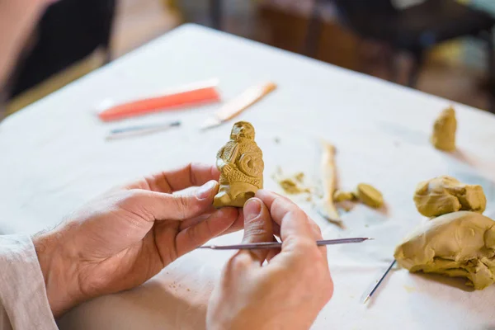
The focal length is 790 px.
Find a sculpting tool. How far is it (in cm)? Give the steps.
Location: (279, 244)
Endpoints: (198, 247), (368, 239)
Size in pixels = sqrt((368 - 198)**2 + (247 - 239)**2) = 170 px
Physical size ~ 14.5 cm
Depth = focal length * physical size / size in pixels = 790 * 14.5 / 170 = 67.4 cm
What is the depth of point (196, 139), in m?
0.955
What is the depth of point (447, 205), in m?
0.770
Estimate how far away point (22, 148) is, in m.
0.929
